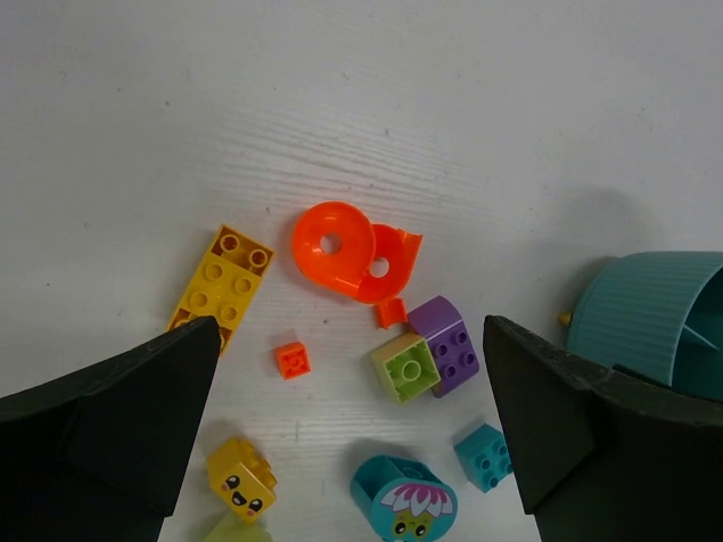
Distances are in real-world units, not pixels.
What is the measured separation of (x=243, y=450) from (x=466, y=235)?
0.194m

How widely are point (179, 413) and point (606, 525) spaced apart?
0.102m

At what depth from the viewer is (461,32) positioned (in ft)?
0.962

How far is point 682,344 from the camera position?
290 millimetres

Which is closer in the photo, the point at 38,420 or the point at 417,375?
the point at 38,420

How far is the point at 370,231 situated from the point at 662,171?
29.3 cm

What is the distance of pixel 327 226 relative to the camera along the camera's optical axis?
0.250 m

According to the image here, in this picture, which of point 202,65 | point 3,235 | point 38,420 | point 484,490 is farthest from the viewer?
point 484,490

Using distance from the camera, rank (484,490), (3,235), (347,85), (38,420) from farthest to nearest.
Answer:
(484,490)
(347,85)
(3,235)
(38,420)

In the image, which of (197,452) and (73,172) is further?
(197,452)

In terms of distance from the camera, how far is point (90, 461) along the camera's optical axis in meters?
0.082

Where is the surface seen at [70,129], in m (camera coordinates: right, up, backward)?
(-0.139, 0.068, -0.213)

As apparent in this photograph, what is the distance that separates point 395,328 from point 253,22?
0.643ft

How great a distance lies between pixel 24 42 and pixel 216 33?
86 millimetres

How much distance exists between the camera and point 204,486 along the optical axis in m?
0.248

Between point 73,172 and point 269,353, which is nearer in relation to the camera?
point 73,172

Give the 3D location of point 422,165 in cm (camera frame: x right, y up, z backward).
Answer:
(4.0, 6.8, -28.9)

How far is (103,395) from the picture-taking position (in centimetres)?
8.6

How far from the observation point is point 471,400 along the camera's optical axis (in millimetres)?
317

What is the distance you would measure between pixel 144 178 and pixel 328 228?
9.8 cm

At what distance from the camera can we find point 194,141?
23.5 centimetres

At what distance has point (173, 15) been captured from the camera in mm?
227

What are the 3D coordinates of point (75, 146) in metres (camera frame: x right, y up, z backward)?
(-0.138, 0.060, -0.214)
